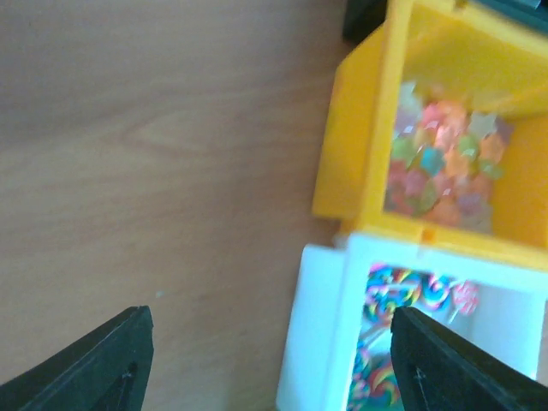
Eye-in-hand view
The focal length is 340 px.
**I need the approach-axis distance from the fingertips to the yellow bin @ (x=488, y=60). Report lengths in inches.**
approximately 5 inches

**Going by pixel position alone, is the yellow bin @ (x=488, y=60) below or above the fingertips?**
above

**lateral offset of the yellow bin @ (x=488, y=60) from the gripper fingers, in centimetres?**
right by 12 centimetres

